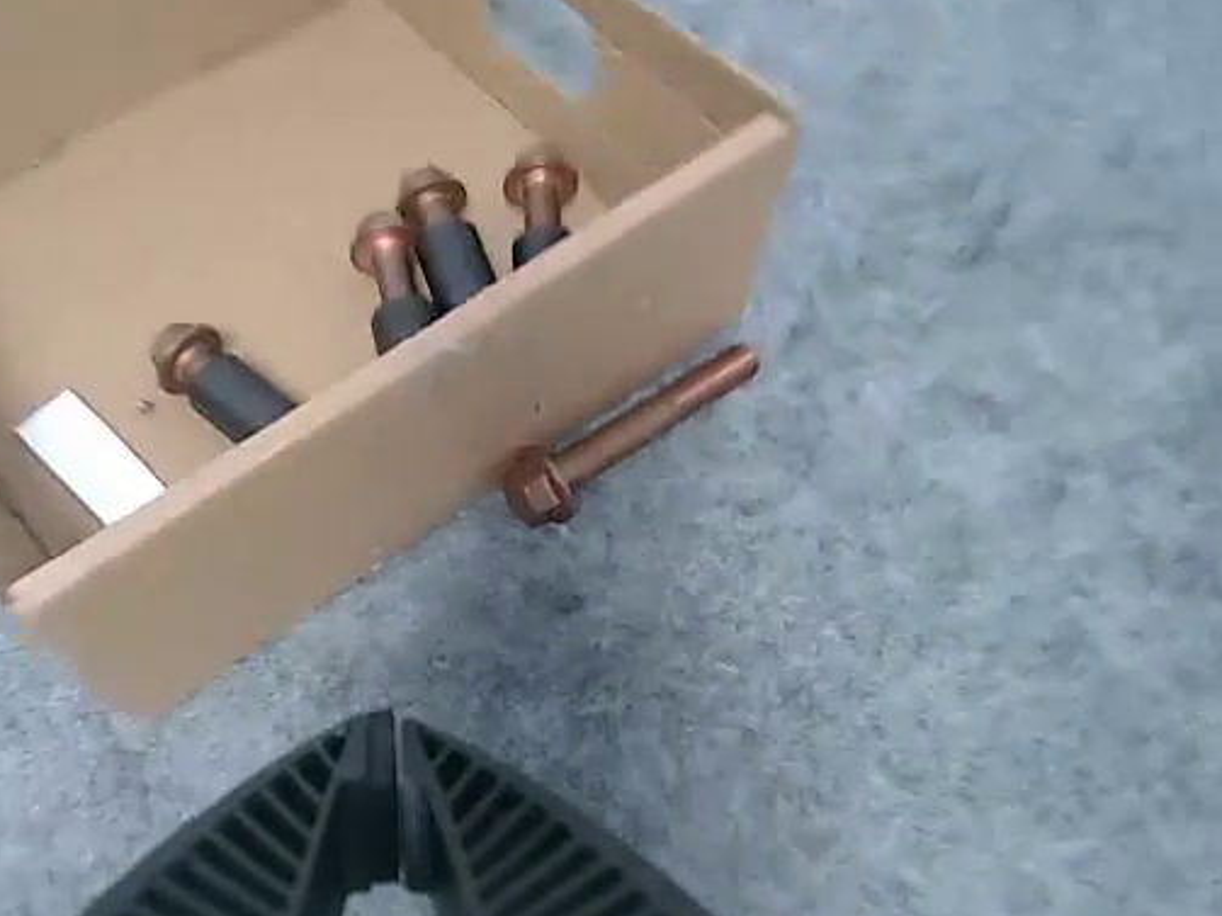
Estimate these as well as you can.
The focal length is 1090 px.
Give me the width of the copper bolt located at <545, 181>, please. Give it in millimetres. 19 mm
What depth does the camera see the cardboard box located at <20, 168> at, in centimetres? 33.9 cm
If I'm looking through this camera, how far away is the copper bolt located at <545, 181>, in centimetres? 30.4 cm
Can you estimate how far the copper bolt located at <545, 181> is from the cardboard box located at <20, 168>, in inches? 6.4 in
